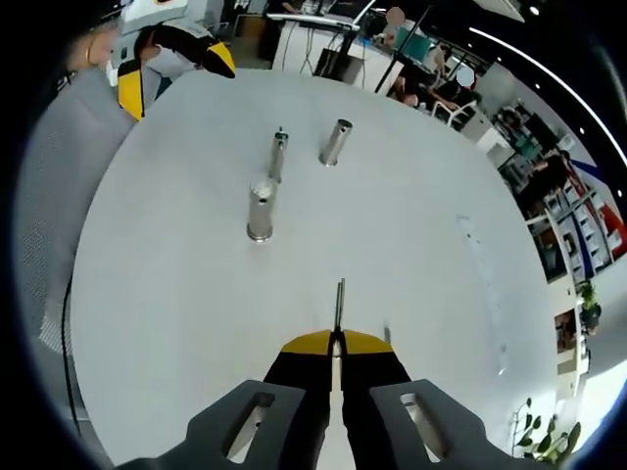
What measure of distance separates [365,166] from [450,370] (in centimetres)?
30.7

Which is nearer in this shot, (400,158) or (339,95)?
(400,158)

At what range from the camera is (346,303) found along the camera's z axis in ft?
0.62

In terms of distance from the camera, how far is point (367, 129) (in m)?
0.35

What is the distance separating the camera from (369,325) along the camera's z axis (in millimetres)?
186

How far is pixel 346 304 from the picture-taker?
189 mm

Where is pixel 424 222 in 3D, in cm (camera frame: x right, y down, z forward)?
(14.4, -2.3, 28.1)

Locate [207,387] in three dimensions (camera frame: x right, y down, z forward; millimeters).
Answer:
(-98, 122, 115)

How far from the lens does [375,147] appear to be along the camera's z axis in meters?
0.33

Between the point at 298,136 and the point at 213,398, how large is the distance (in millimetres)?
331

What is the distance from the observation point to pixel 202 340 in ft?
0.44

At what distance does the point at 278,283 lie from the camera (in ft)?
0.58

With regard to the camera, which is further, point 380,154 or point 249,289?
point 380,154

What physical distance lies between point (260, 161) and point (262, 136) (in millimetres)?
53

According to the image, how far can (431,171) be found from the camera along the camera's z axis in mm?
363

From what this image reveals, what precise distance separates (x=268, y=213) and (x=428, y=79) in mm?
3387

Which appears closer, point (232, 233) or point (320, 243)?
point (232, 233)
